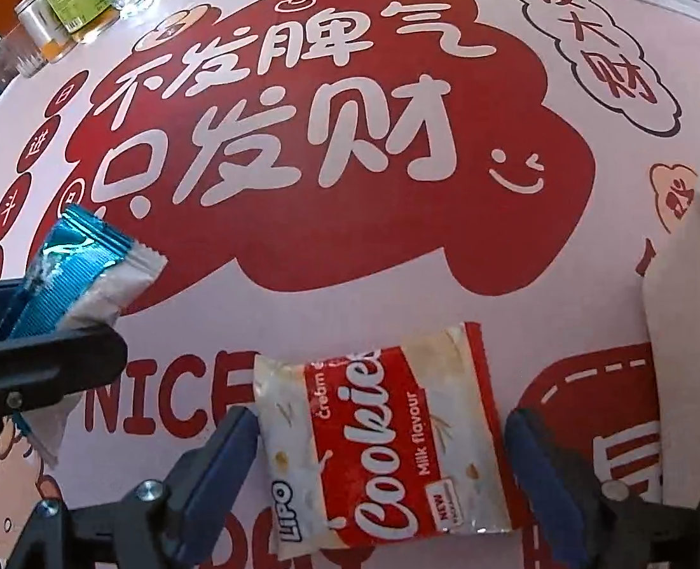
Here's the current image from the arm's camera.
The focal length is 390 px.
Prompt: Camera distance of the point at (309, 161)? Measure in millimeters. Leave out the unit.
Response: 167

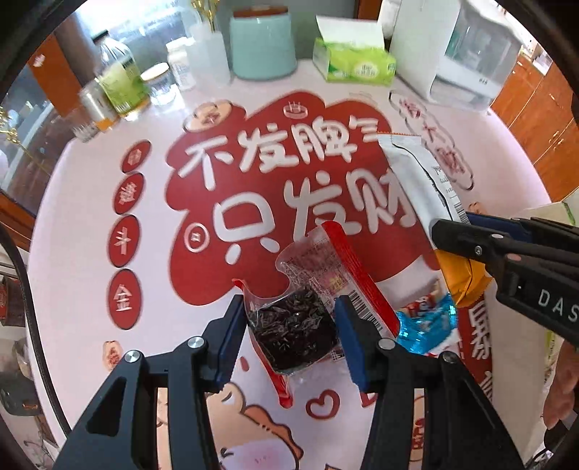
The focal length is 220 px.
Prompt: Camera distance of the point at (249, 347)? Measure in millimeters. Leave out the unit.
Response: 168

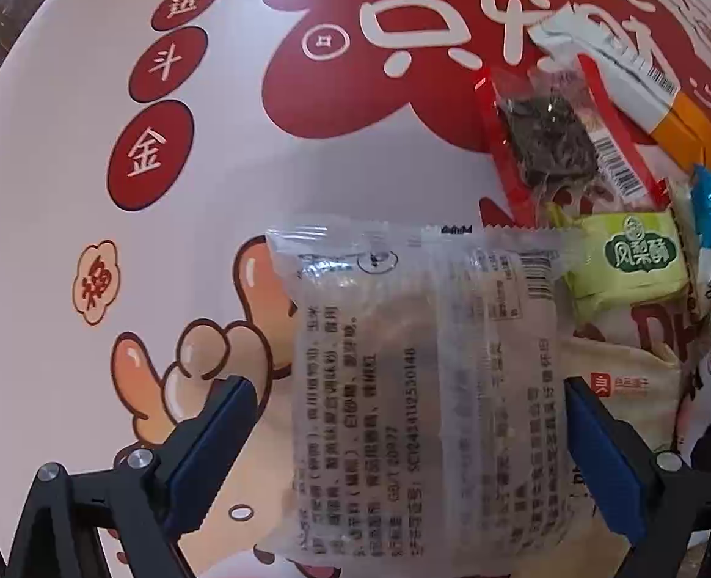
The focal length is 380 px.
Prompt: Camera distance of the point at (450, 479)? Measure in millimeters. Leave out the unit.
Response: 79

